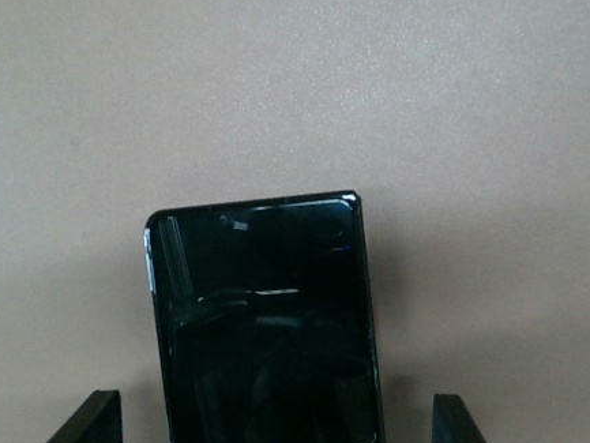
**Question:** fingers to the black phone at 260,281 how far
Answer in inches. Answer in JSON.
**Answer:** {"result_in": 1.5}

